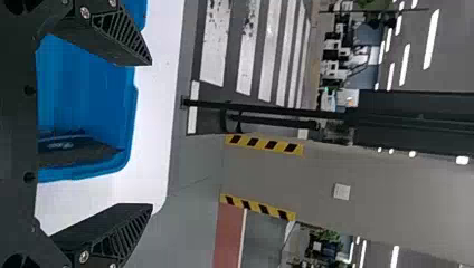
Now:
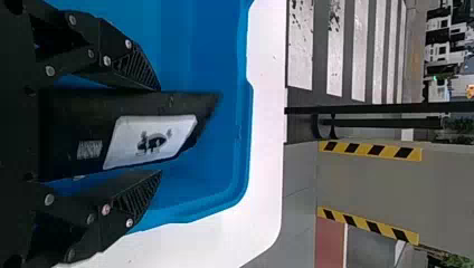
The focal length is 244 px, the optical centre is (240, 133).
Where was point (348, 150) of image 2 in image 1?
[249, 143]
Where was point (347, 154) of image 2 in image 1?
[248, 147]
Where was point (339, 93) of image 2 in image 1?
[247, 92]
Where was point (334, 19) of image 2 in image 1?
[248, 25]
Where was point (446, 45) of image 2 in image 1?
[336, 63]
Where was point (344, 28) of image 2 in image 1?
[257, 35]
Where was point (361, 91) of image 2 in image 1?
[267, 92]
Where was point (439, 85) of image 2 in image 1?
[329, 95]
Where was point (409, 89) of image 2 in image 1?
[307, 96]
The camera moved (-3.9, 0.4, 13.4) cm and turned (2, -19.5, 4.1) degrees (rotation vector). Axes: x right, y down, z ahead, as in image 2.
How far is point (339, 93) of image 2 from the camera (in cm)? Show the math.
Match in image 1: (247, 92)
Lens distortion: small
Without the rotation = (247, 92) rotated by (-2, 19.5, -4.1) degrees = (331, 95)
Parallax in x = 331 - 339 = -8 px, too small to triangulate
Estimated depth ≈ 262.2 cm
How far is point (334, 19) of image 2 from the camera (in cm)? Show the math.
Match in image 1: (248, 25)
Lens distortion: small
Without the rotation = (248, 25) rotated by (-2, 19.5, -4.1) degrees = (326, 25)
Parallax in x = 326 - 334 = -8 px, too small to triangulate
Estimated depth ≈ 244.8 cm
